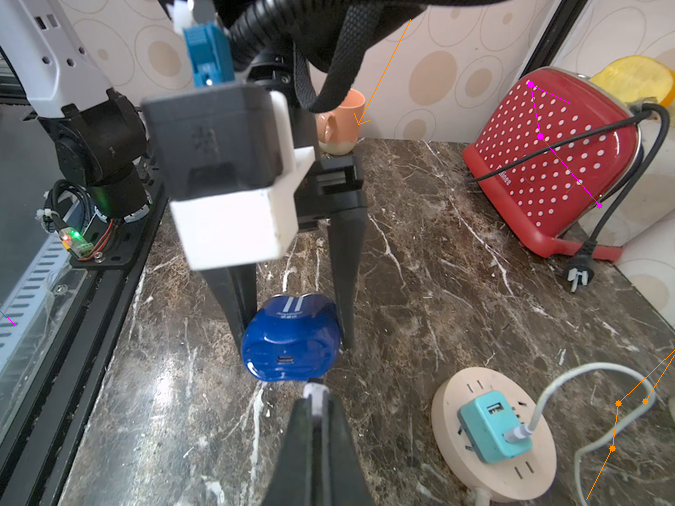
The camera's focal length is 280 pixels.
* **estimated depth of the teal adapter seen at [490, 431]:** 22.4 cm
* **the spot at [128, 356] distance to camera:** 27.8 cm
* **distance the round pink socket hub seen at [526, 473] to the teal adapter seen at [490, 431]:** 7.1 cm
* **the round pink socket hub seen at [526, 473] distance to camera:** 25.3 cm
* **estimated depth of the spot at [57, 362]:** 26.5 cm
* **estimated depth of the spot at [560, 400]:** 33.0 cm
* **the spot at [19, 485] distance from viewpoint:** 20.5 cm
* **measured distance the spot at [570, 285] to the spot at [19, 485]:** 65.2 cm
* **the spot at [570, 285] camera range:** 44.4 cm
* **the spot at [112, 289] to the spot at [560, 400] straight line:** 52.2 cm
